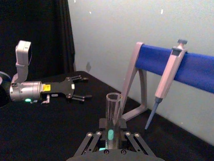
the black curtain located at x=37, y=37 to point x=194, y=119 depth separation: 17.3 inches
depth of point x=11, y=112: 19.2 inches
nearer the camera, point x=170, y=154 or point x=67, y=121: Point x=170, y=154
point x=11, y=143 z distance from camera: 14.4 inches
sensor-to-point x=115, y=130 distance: 5.4 inches
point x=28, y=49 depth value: 11.2 inches
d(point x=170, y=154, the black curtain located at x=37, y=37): 37.1 inches
